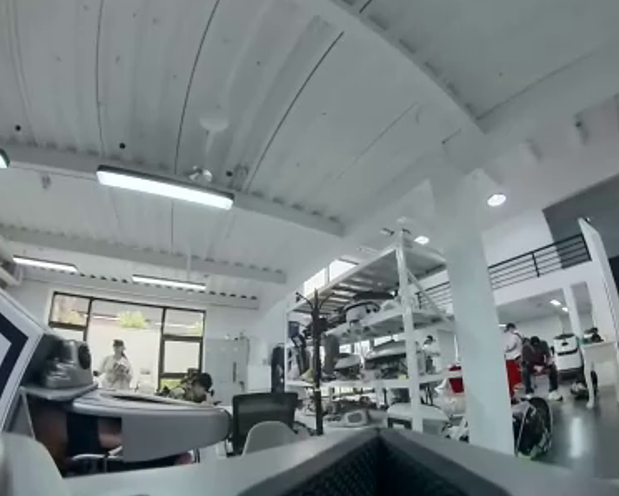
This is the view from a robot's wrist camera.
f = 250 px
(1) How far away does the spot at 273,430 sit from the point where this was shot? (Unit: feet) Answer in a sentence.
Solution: I'd estimate 4.3ft.
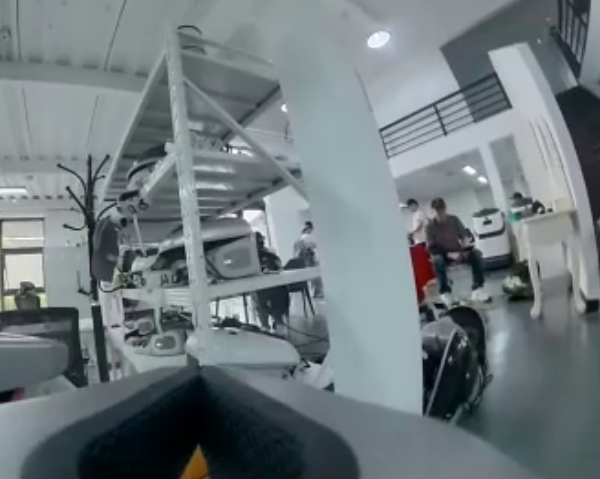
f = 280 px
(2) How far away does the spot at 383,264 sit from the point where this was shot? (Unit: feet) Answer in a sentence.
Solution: I'd estimate 2.7ft.
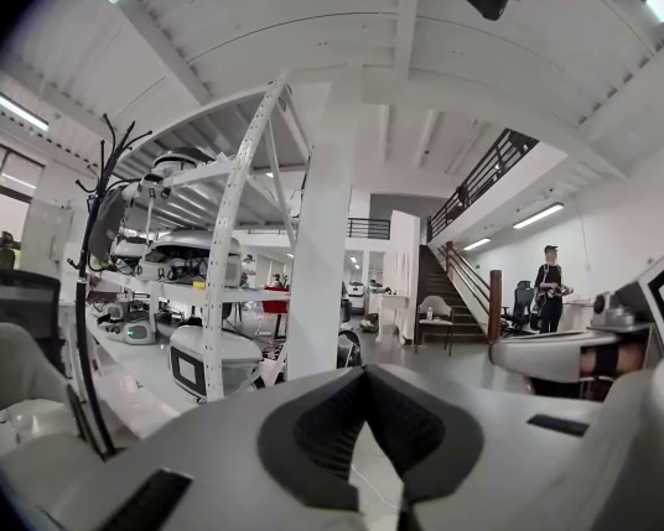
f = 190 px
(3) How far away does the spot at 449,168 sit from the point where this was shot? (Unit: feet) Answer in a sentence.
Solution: I'd estimate 19.6ft.
